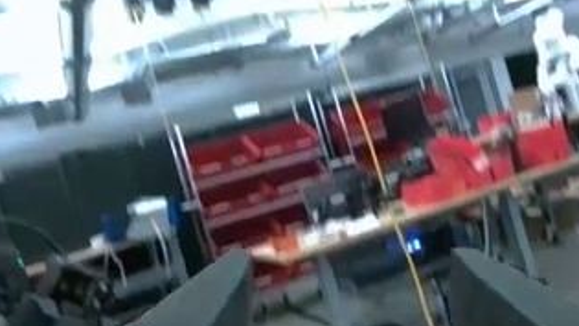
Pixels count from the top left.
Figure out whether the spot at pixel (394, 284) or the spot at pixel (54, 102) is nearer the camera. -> Going with the spot at pixel (394, 284).
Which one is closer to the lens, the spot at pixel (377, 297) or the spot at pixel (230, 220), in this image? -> The spot at pixel (377, 297), it seems.
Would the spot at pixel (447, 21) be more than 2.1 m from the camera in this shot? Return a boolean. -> true
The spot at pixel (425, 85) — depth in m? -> The depth is 4.71 m.
